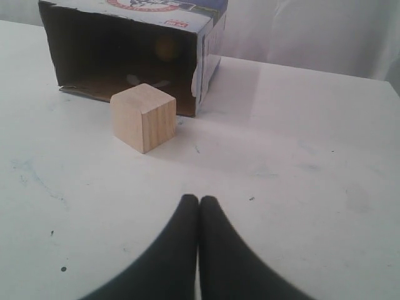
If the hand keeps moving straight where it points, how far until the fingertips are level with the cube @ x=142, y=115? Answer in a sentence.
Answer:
Counting only the direction the gripper points, the cube @ x=142, y=115 is ahead of the jaw tips by 9.8 inches.
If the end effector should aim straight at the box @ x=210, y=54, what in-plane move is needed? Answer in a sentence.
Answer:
Pointing the fingers straight at the box @ x=210, y=54 calls for a shift of 0.9 inches to the right and 0.9 inches up.
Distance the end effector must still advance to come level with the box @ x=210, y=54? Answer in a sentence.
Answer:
In the gripper's forward direction, the gap from the tips to the box @ x=210, y=54 measures 16.6 inches.
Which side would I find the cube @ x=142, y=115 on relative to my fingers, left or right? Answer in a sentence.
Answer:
With respect to the fingers, the cube @ x=142, y=115 is located on the left.
